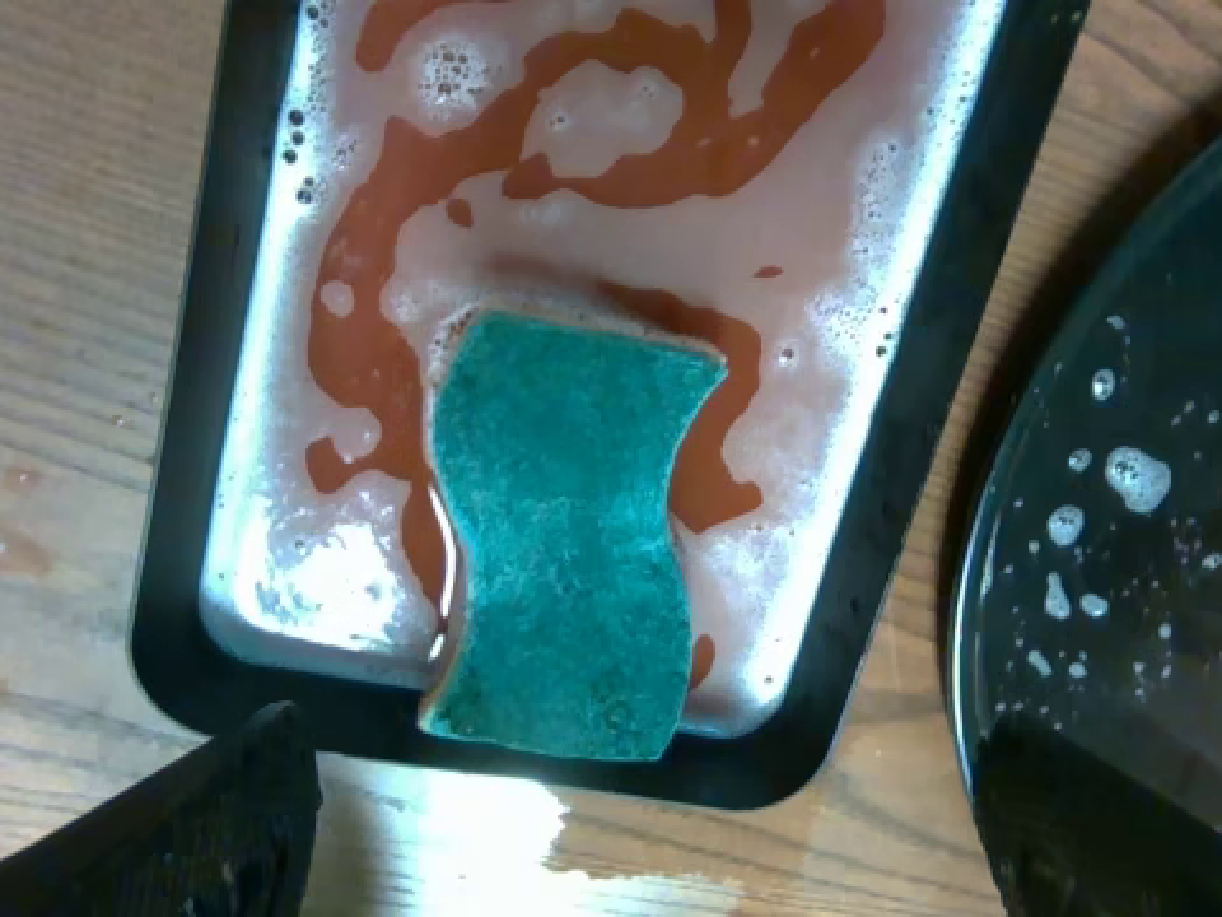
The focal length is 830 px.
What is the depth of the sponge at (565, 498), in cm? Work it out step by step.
Real span ≈ 11.3 cm
Edge pixels: (536, 753), (585, 328)
Span in the image = √((585 − 536)² + (753 − 328)²) = 428 px
Distance from the camera = focal length × real span / span in the image = 830 × 11.3 / 428 = 21.9 cm
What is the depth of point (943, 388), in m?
0.234
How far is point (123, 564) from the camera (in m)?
0.232
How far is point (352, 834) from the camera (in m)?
0.265
